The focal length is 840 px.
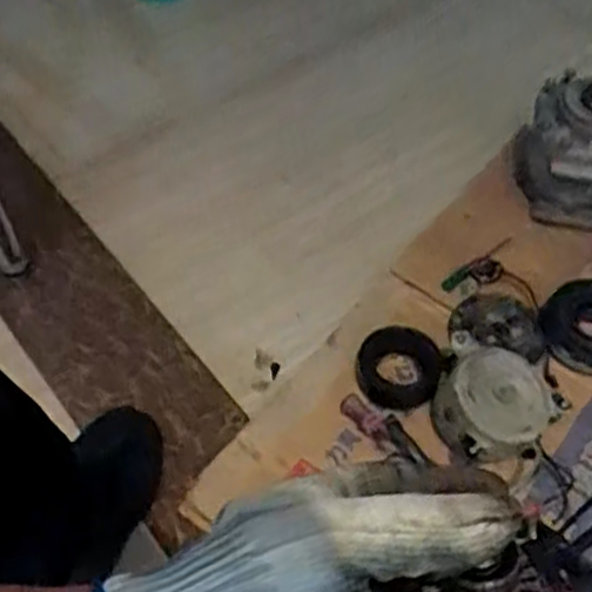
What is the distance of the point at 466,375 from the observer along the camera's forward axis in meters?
0.85

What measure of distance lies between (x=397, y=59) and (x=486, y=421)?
820 millimetres

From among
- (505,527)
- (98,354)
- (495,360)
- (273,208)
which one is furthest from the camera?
(273,208)

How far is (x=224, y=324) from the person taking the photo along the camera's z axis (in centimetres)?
101.9

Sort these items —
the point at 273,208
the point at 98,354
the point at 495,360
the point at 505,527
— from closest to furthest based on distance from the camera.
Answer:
the point at 505,527 → the point at 495,360 → the point at 98,354 → the point at 273,208

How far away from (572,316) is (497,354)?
15.4 cm

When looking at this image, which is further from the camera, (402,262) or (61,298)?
(402,262)

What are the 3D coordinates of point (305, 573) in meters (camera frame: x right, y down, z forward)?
(0.003, 0.082, 0.249)

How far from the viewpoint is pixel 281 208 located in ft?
3.50

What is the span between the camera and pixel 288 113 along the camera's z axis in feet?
4.26

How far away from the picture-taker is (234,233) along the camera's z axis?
3.440ft

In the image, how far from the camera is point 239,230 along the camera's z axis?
104.7 cm

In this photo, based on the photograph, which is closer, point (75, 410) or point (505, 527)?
point (505, 527)

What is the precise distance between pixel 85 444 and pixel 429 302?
0.41m

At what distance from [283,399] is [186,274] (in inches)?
8.90

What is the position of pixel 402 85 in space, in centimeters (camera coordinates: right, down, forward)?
(17.8, -35.4, 142.2)

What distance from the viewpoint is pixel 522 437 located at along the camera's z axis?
2.712ft

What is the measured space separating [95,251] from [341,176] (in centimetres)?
33.8

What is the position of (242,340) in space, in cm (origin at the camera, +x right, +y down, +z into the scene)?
(-6.4, 5.2, 100.2)

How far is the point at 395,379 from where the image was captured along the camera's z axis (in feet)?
3.14

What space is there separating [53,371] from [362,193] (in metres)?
0.46

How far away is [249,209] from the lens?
106.3 centimetres

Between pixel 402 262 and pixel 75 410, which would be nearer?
pixel 75 410
